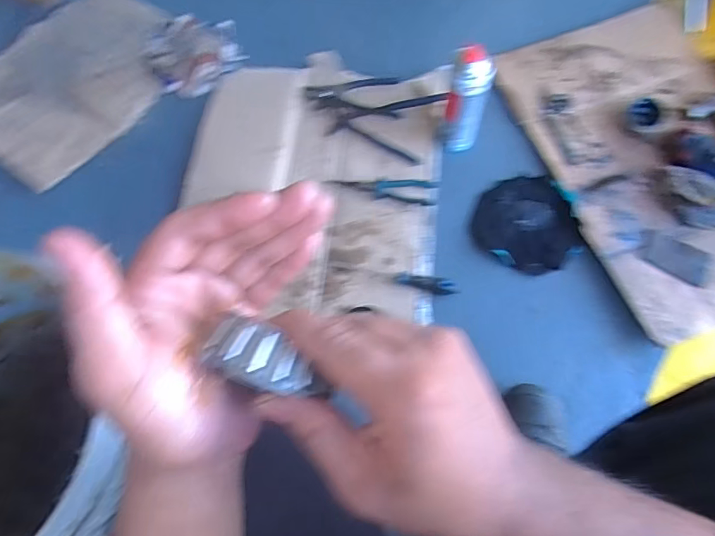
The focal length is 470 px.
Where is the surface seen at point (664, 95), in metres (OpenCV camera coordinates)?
(0.608, -0.343, 0.905)

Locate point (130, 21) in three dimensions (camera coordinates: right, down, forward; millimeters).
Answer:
(-502, -547, 1083)

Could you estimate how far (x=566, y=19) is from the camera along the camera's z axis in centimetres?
130.7

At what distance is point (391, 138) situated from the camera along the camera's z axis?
0.941 metres

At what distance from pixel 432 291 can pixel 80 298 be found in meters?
0.659

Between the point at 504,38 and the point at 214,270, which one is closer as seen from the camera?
the point at 214,270

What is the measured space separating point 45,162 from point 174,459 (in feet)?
3.165

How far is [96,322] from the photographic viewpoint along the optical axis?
19.4cm

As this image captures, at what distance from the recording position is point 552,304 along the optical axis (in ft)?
2.571

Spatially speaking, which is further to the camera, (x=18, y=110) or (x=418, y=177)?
(x=18, y=110)

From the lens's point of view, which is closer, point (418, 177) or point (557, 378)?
point (557, 378)

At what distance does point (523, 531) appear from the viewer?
201 millimetres

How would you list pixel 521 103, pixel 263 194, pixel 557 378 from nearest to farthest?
pixel 263 194 < pixel 557 378 < pixel 521 103

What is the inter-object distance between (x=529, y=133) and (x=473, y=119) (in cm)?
13.7

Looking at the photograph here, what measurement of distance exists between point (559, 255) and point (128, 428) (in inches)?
30.07

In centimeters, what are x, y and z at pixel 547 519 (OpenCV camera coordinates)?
(8.3, 11.0, 20.2)

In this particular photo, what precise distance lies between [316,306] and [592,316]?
1.523 feet

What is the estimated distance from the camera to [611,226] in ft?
2.687

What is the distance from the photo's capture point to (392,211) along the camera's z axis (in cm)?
85.1

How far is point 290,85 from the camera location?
0.996 m

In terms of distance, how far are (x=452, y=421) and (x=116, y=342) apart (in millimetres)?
138

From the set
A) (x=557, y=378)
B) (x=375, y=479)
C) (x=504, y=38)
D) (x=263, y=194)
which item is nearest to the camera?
(x=375, y=479)

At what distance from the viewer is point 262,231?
9.31 inches
